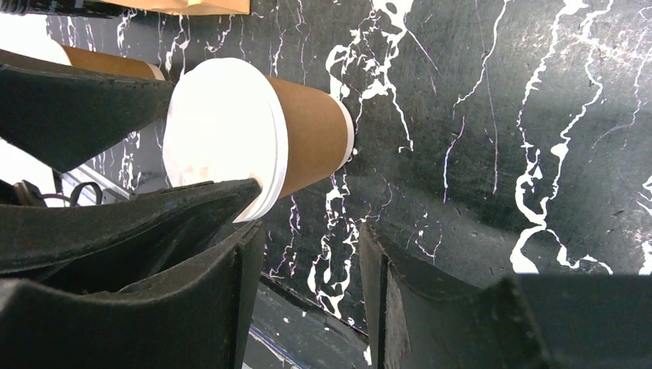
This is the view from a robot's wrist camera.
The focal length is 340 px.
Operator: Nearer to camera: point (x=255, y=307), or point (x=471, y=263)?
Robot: point (x=471, y=263)
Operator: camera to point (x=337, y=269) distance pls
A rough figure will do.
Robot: 11 in
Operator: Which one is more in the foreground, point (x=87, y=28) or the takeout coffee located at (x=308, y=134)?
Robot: the takeout coffee located at (x=308, y=134)
